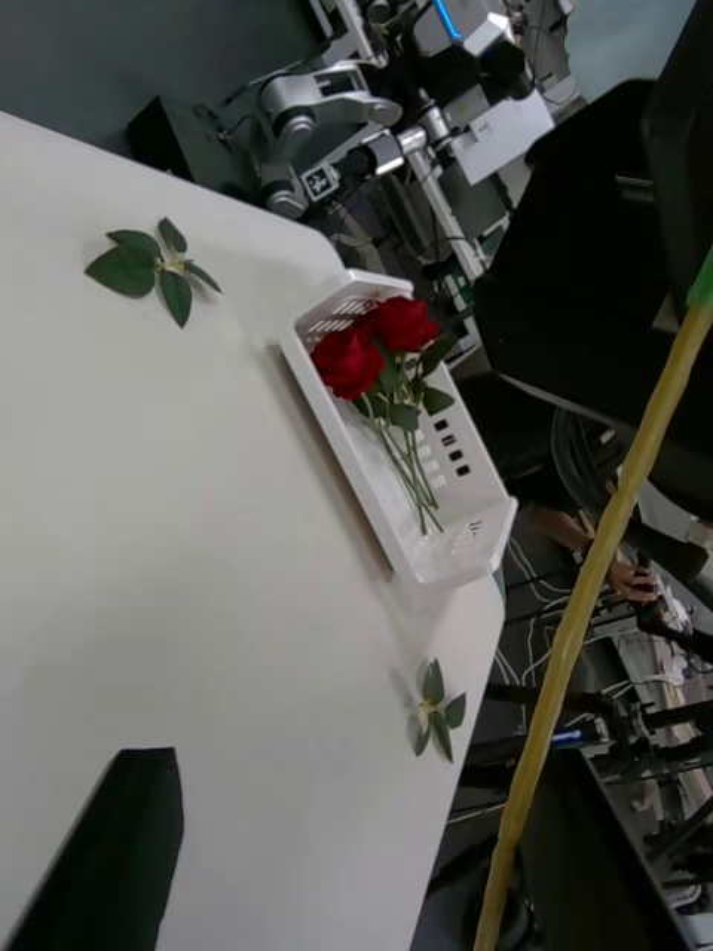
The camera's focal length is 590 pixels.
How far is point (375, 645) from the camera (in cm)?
59.3
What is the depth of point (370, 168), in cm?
184.1
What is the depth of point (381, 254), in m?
3.794
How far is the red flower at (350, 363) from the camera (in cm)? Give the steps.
Physical span ≈ 8.2 cm
Opposite edges: (325, 336), (371, 387)
Apparent span = √((371 − 325)² + (387 − 336)²) = 69 px
Depth = focal length × physical span / apparent span = 590 × 8.2 / 69 = 70.1 cm
